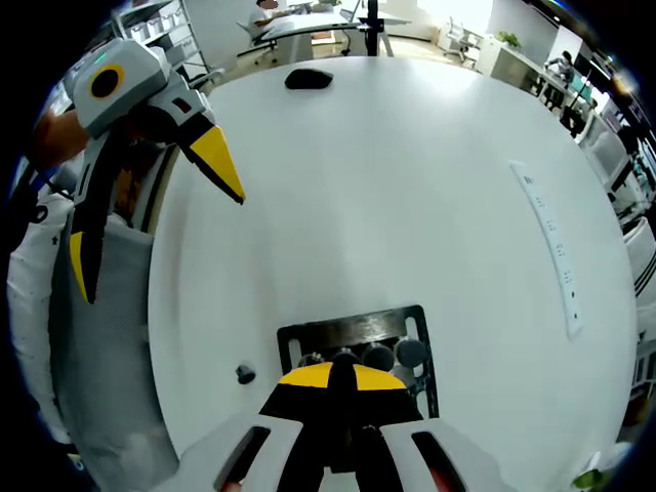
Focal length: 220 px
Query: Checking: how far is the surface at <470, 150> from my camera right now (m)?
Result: It's roughly 0.259 metres from the lens.
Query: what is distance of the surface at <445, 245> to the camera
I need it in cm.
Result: Depth: 21.3 centimetres.
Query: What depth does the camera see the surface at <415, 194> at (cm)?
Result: Somewhere near 23.4 centimetres.
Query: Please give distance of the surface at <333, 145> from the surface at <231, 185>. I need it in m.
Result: Approximately 0.203 metres.
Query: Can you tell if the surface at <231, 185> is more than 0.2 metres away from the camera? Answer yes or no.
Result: no
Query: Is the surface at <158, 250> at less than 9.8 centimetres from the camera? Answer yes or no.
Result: no
